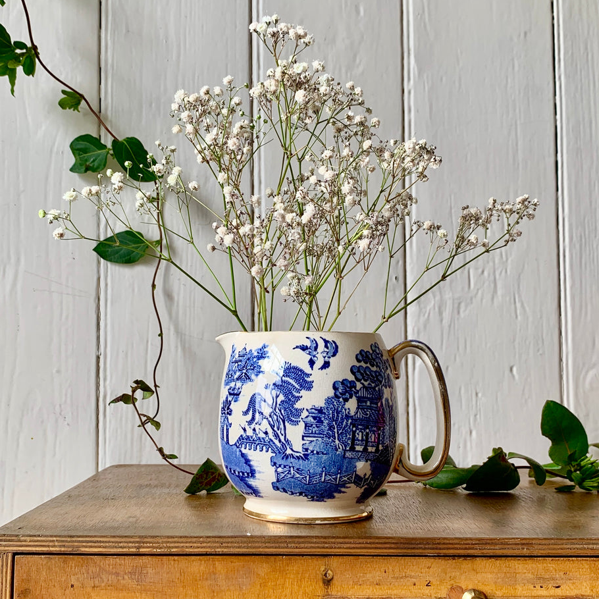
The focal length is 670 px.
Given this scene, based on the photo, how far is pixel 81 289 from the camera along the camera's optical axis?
37.1 inches

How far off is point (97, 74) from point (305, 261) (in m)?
0.51

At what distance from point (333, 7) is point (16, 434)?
29.6 inches

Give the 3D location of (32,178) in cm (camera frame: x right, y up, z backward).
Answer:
(-38, 17, -95)

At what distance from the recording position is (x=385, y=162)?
66cm

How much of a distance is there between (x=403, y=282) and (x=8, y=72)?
1.98 feet

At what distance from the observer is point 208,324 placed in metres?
0.94

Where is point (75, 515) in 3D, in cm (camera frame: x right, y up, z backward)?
(-21, -20, -61)

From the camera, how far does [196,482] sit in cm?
72

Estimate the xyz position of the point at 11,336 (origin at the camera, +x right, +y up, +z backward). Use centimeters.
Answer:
(-40, -5, -94)

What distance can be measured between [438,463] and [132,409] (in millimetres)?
473

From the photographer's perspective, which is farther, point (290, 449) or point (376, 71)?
point (376, 71)

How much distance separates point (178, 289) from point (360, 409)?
1.45ft

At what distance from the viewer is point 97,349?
0.94 metres

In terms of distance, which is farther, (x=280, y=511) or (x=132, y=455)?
(x=132, y=455)

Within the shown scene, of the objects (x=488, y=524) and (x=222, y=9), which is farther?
(x=222, y=9)

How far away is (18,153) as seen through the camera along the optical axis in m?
0.96

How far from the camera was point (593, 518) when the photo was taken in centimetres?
61

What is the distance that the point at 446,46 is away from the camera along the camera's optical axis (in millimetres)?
974

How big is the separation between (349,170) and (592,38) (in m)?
0.47

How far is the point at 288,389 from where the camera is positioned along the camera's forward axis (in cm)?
57
